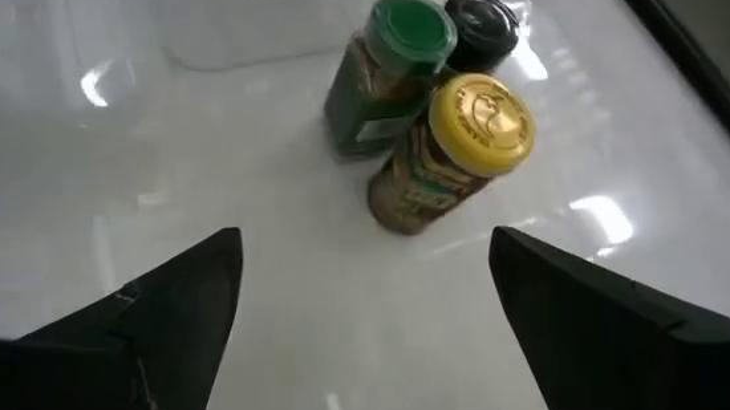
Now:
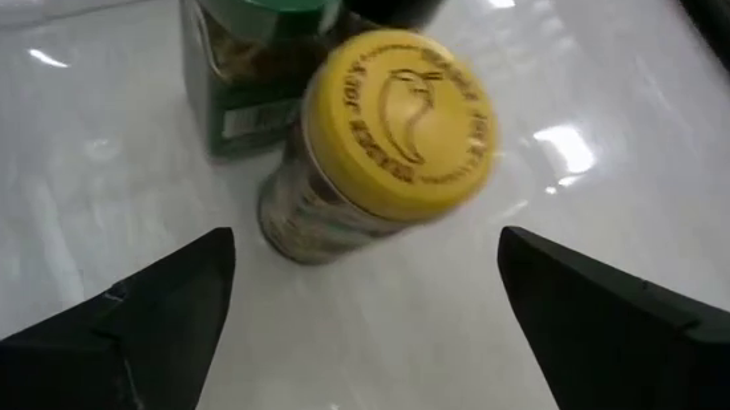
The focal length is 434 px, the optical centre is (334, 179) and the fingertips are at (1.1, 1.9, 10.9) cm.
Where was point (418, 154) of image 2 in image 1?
[492, 134]
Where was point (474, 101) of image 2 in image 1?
[521, 113]
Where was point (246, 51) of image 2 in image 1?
[390, 81]
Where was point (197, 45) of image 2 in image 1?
[362, 76]
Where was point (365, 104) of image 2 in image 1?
[465, 108]
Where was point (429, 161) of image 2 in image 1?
[497, 138]
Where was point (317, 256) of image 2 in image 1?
[411, 223]
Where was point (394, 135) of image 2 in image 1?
[480, 124]
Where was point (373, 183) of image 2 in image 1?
[468, 146]
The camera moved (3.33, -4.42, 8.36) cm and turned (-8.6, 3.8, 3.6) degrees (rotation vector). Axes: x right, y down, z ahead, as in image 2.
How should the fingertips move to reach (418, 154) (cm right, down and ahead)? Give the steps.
Same point in image 1: (492, 134)
Lens distortion: small
Without the rotation = (492, 134) rotated by (8.6, -3.8, -3.6) degrees = (459, 59)
Parallax in y = 59 - 154 = -95 px
Pixels from centre = 59 - 179 = -120 px
Depth = (focal length * move down - pixels from centre * move ahead) / parallax = (434 * (-4.42) - (-120) * 8.36) / (-95) = (-1918.28 - (-1003.2)) / (-95) = -915.08 / (-95) = 9.6 cm
Right of the camera = (x - centre x) * depth / focal length = (418 - 334) * 9.6 / 434 = 1.9 cm
Down from the camera = (y - centre y) * depth / focal length = (154 - 179) * 9.6 / 434 = -0.6 cm
Offset = (right, down, depth) - fingertips = (1.9, -0.6, 9.6) - (1.1, 1.9, 10.9) = (0.8, -2.5, -1.3) cm
Between the fingers? no
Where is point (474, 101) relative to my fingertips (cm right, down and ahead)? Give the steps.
Same point in image 1: (521, 113)
Lens distortion: small
Without the rotation = (521, 113) rotated by (8.6, -3.8, -3.6) degrees = (487, 36)
Parallax in y = 36 - 101 = -65 px
Pixels from centre = 36 - 179 = -143 px
Depth = (focal length * move down - pixels from centre * move ahead) / parallax = (434 * (-4.42) - (-143) * 8.36) / (-65) = (-1918.28 - (-1195.48)) / (-65) = -722.8 / (-65) = 11.1 cm
Right of the camera = (x - centre x) * depth / focal length = (474 - 334) * 11.1 / 434 = 3.6 cm
Down from the camera = (y - centre y) * depth / focal length = (101 - 179) * 11.1 / 434 = -2.0 cm
Offset = (right, down, depth) - fingertips = (3.6, -2.0, 11.1) - (1.1, 1.9, 10.9) = (2.5, -3.9, 0.2) cm
Between the fingers? no
